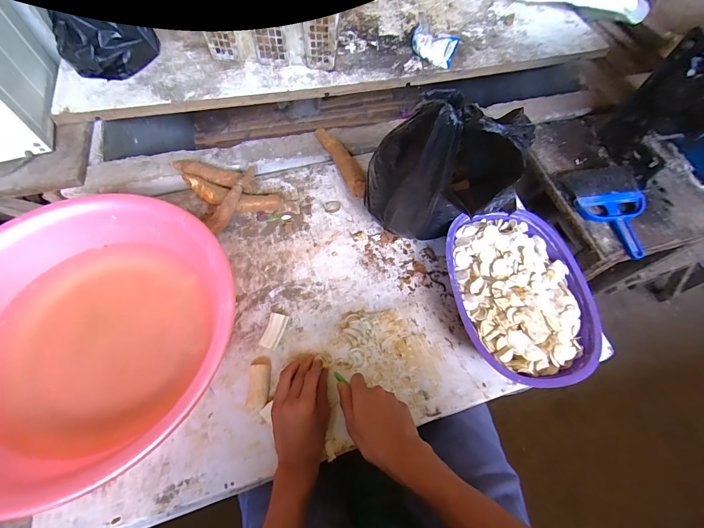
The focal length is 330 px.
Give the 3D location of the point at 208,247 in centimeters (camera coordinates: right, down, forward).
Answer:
(-21.6, -2.4, 49.6)

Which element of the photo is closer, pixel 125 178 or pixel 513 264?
pixel 513 264

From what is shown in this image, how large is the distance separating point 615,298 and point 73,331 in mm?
1637

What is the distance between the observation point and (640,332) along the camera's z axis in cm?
124.1

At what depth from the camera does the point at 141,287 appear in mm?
569

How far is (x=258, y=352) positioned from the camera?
53.2 cm

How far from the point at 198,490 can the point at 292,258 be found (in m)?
0.374

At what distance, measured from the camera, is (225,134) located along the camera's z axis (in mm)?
1513

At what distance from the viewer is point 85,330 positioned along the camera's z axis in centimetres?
53.6

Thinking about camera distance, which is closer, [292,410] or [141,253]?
[292,410]

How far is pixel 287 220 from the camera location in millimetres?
657

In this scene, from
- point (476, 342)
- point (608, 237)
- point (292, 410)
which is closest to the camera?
point (292, 410)

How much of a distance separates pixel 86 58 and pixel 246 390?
773 mm

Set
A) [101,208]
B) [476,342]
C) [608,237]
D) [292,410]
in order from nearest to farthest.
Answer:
[292,410]
[476,342]
[101,208]
[608,237]

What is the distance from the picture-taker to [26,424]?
451 mm

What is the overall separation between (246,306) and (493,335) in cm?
40.3

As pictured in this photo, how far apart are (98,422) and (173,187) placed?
17.91 inches

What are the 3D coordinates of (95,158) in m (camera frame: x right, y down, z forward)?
(-0.546, -0.224, 0.702)

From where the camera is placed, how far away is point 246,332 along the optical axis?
54.8 cm

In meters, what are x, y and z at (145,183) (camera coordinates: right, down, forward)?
(-0.436, -0.170, 0.697)

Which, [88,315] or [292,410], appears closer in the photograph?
[292,410]

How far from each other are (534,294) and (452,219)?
0.591ft

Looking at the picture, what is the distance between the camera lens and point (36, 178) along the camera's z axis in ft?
2.096
